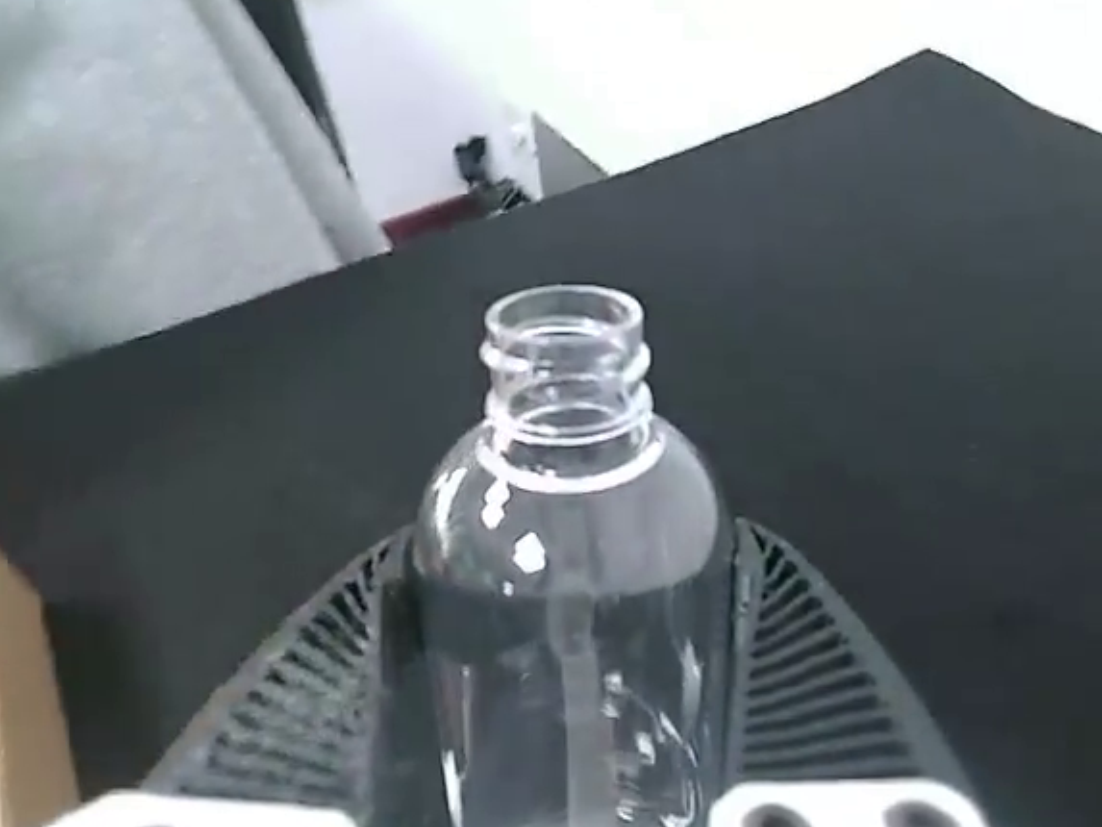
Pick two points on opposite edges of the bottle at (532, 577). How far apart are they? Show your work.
True span ≈ 4.2 cm
Edges: (416, 577), (729, 577)
Span in the image = 729 - 416 = 313 px
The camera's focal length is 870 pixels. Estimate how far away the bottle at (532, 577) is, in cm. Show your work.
Distance = focal length × true span / span in the image = 870 × 4.2 / 313 = 11.7 cm
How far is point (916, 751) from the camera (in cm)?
8.3
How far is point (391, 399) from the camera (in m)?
0.380
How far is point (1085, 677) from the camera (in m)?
0.242
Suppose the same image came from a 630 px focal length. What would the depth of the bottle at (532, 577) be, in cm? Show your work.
Distance = focal length × true span / span in the image = 630 × 4.2 / 313 = 8.5 cm
